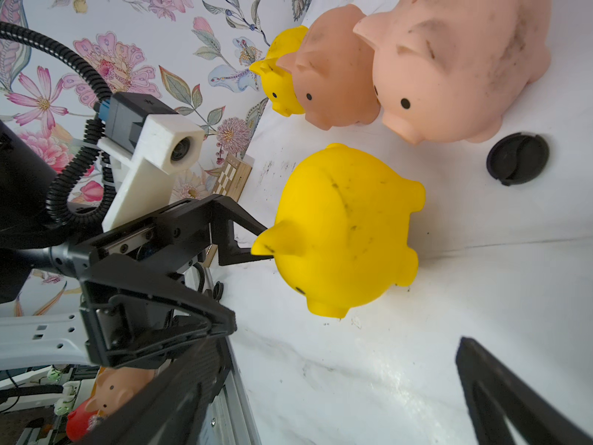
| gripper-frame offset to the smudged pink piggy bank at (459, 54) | 6.9 cm right, 10.0 cm up, 9.9 cm forward. |
